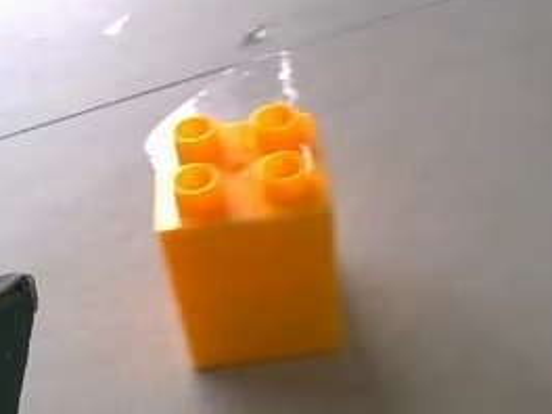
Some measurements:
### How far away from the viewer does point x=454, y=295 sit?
about 0.174 meters

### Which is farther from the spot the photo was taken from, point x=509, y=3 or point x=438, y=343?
point x=509, y=3

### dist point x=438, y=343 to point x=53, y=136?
about 0.136 meters

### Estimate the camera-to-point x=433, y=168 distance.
about 0.210 meters

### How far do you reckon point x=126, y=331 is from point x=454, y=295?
about 0.071 meters

